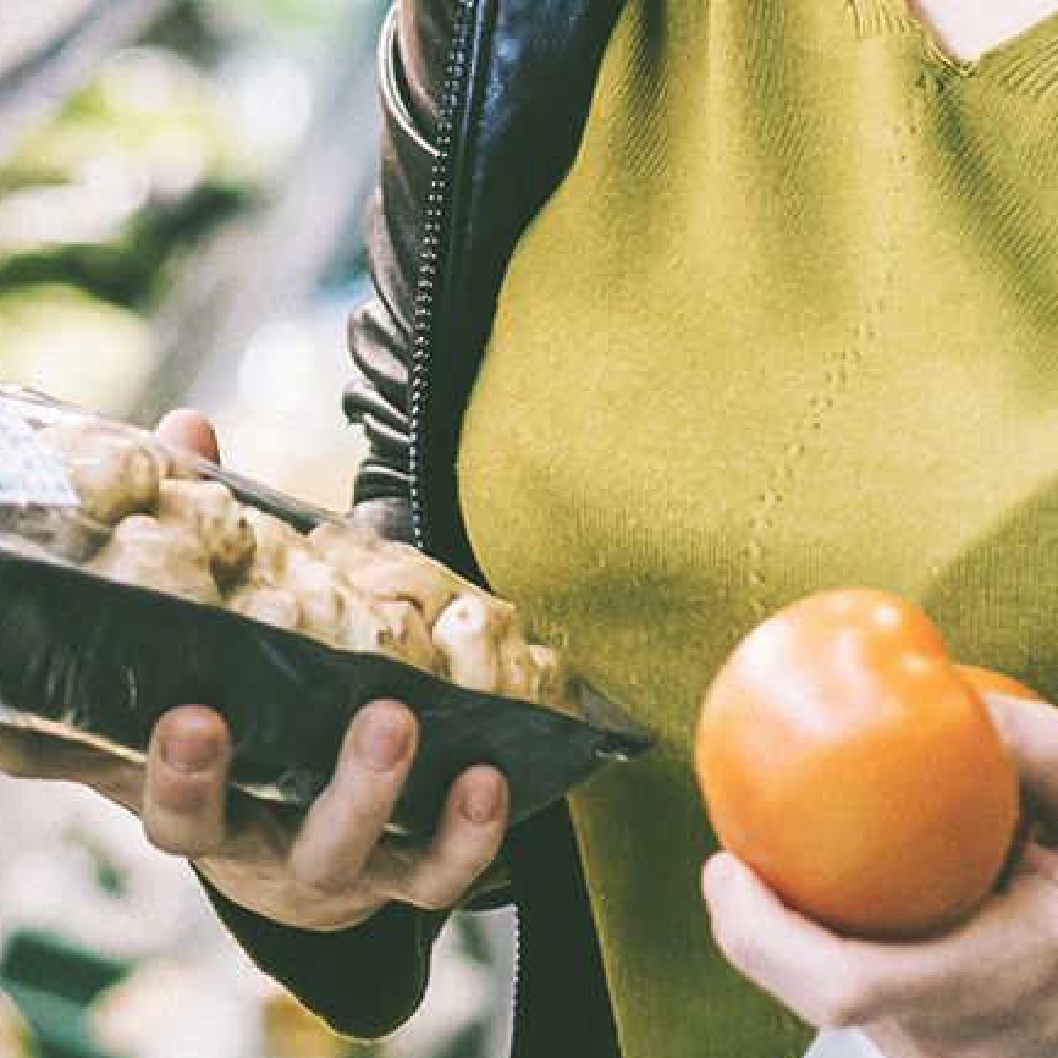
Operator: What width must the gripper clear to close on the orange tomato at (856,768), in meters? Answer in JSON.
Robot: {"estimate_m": 0.069}
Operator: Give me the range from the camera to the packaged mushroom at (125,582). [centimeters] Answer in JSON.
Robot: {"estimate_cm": 74.6}
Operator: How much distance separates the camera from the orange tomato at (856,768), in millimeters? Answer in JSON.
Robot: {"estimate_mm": 655}
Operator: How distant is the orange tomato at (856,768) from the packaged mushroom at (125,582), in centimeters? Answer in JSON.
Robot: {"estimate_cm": 17.1}
